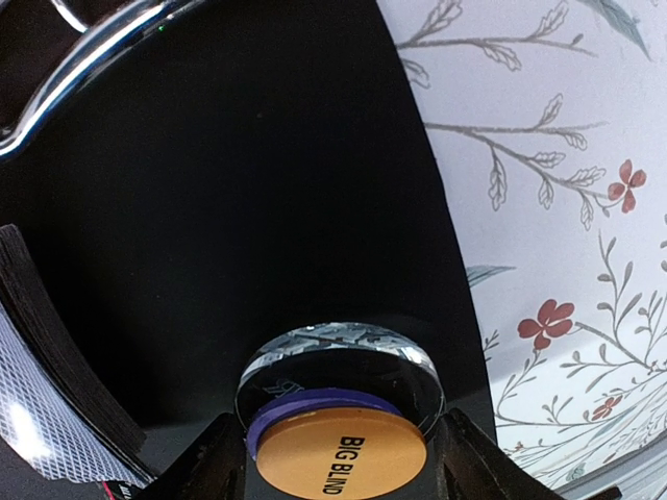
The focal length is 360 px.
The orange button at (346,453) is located 1.1cm from the end effector's fingertips.
